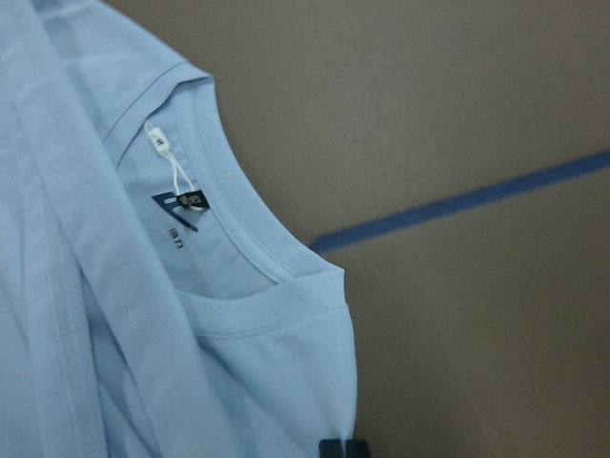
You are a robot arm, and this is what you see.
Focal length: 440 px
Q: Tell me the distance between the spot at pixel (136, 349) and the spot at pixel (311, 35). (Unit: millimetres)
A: Around 225 mm
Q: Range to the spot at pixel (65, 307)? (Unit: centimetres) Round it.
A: Around 21 cm
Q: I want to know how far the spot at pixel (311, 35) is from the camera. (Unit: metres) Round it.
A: Around 0.30 m
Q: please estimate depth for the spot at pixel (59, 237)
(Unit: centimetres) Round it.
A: Around 22 cm
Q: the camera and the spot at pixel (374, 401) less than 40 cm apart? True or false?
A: True
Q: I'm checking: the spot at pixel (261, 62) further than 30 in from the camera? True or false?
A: False
